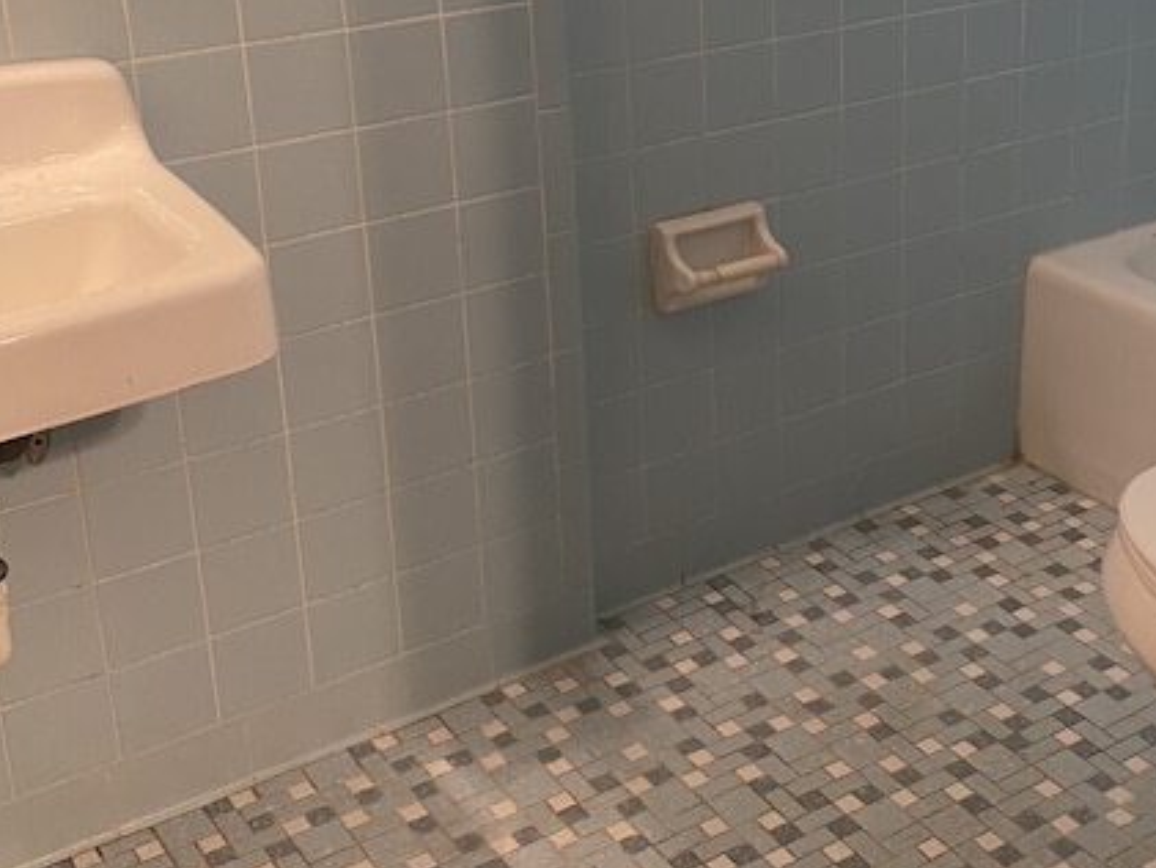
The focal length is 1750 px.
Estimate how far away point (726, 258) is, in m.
2.28
